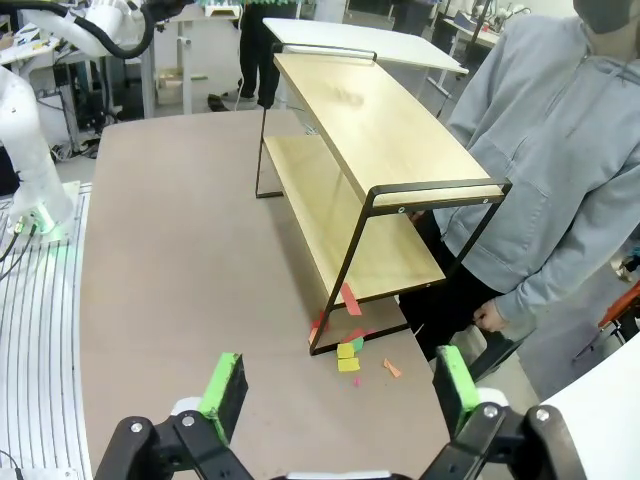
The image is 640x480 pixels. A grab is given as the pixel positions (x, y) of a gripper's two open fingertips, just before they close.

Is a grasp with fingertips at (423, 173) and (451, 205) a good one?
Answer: Yes

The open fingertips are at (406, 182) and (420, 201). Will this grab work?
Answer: Yes

